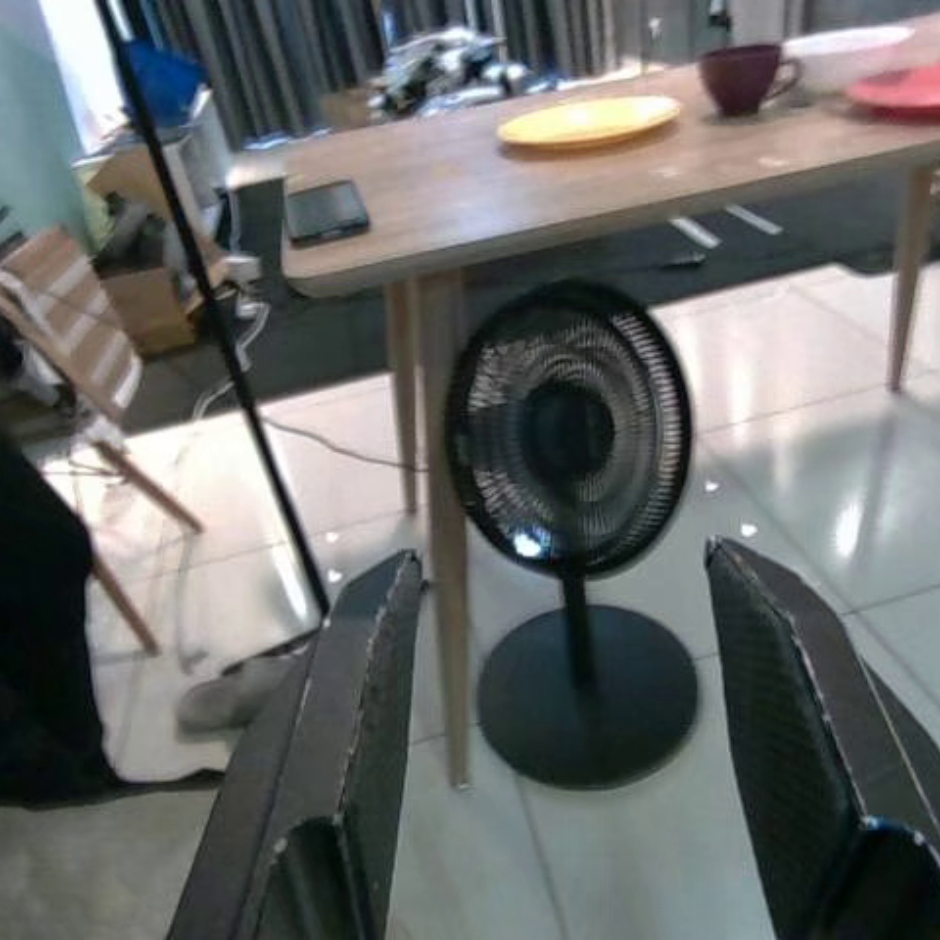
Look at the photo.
Q: Which is the far one, the wooden chair or the dark red cup?
A: The wooden chair is farther.
Q: How wide does the dark red cup measure in cm?
A: Just about 6.3 centimeters.
Q: Not the pixel distance, the real one: how far is the dark red cup from the wooden chair in cm?
A: Around 92.6 centimeters, point to point.
